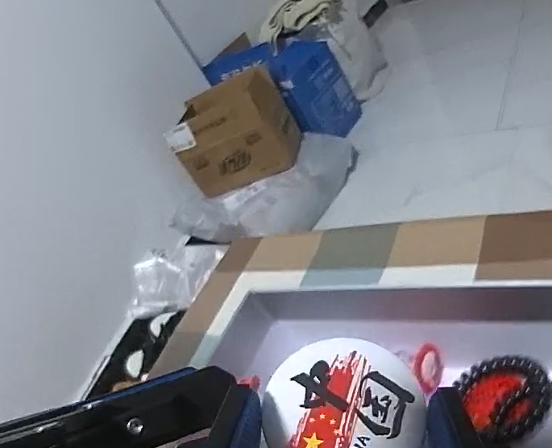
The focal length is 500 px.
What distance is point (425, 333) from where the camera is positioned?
21.9cm

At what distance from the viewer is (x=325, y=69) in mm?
1355

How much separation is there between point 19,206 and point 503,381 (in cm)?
100.9

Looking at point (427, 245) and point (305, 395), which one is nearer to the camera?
point (305, 395)

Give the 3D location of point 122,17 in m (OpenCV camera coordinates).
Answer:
(-0.410, -0.539, 1.177)

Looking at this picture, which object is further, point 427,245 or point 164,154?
point 164,154

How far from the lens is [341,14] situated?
1436mm

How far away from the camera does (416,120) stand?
131.0 cm

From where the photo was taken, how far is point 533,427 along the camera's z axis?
16.3cm

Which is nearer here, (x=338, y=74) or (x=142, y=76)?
(x=142, y=76)

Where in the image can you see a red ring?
[428, 355]

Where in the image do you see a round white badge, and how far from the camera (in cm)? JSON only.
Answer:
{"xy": [345, 423], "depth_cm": 11.2}

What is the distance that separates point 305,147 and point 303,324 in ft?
3.301

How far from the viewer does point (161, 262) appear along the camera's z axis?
1.118 metres

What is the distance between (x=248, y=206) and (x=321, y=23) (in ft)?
2.042

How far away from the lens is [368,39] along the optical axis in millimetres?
1559

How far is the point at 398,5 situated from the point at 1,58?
1976 mm

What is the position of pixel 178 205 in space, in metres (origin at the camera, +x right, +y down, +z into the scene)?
(-0.255, -0.051, 1.285)

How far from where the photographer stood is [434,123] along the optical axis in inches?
49.37
